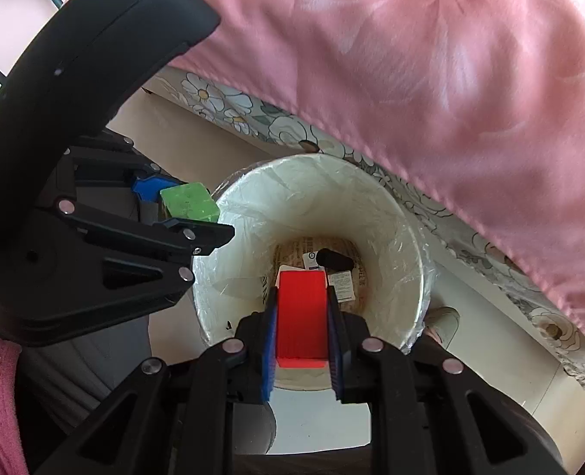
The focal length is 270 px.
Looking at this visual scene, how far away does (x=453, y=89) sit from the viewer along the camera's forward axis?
0.293ft

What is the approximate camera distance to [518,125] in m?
0.08

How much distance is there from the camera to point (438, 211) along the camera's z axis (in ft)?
0.67

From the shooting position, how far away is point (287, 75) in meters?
0.15

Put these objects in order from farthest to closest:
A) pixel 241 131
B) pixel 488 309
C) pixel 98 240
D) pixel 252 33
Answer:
pixel 488 309 → pixel 241 131 → pixel 252 33 → pixel 98 240

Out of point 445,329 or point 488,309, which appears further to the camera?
point 488,309

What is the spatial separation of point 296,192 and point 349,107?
22.1cm

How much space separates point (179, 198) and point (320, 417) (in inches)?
21.81

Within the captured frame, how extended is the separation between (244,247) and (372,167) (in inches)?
8.31

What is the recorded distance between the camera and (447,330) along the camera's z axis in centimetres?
42.3

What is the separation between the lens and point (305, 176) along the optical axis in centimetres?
32.8

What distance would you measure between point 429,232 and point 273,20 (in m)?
0.25

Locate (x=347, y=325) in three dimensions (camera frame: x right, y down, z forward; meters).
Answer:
(0.019, 0.031, 0.088)

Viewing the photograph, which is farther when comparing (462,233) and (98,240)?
(462,233)

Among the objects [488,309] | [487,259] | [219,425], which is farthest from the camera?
[488,309]

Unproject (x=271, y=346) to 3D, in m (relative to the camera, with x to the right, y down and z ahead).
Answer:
(-0.007, 0.036, 0.083)

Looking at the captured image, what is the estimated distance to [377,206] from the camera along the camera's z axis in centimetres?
29.3

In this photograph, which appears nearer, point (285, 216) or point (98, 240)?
point (98, 240)

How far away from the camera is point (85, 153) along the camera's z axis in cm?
9.3

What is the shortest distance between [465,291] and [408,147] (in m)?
0.51

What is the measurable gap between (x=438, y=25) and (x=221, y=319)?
1.075ft

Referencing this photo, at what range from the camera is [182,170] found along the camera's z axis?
25.23 inches

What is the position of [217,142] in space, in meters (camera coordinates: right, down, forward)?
(-0.196, -0.245, 0.645)
